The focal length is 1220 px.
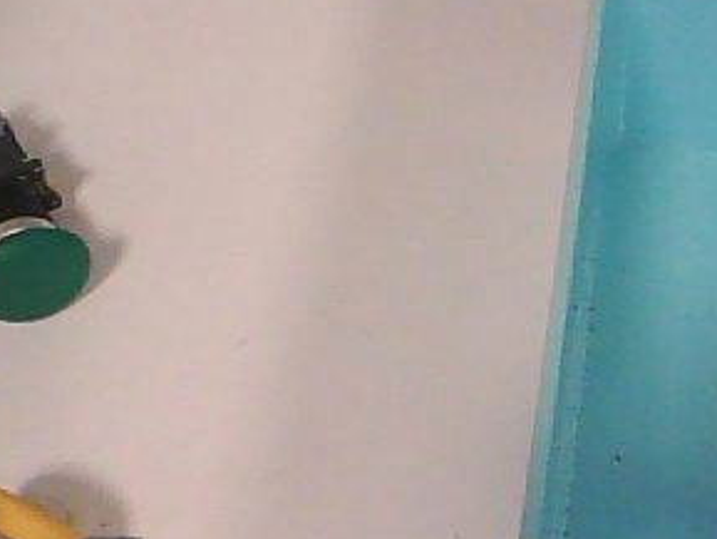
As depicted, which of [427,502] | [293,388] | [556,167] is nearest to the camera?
[427,502]

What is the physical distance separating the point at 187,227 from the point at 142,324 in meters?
0.04

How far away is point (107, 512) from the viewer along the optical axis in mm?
384

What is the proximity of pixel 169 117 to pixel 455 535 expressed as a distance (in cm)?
19.3

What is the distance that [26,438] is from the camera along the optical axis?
1.313 feet

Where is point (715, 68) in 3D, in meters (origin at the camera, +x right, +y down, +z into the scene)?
(0.117, -0.066, 0.396)

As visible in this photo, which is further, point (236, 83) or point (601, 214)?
point (236, 83)

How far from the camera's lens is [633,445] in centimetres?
37.6

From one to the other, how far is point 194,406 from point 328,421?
44 millimetres

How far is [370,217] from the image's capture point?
17.10 inches

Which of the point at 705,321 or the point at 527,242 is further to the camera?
the point at 527,242

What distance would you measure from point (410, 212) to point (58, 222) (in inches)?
4.86

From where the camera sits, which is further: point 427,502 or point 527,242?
point 527,242

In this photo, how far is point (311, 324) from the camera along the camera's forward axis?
41.4 centimetres

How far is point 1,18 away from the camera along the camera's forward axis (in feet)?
1.63

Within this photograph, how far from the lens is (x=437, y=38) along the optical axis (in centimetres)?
47.4

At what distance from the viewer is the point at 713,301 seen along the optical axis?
0.40 m

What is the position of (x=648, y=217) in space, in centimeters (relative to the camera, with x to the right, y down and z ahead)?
(10.1, -1.8, 41.8)

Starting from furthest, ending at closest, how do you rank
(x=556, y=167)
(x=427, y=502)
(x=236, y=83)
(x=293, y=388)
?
1. (x=236, y=83)
2. (x=556, y=167)
3. (x=293, y=388)
4. (x=427, y=502)

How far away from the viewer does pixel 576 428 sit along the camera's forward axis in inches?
14.95

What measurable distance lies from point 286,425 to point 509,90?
6.11 inches

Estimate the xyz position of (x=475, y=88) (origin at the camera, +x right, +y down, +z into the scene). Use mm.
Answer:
(44, -68, 460)

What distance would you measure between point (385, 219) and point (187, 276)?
0.233 ft
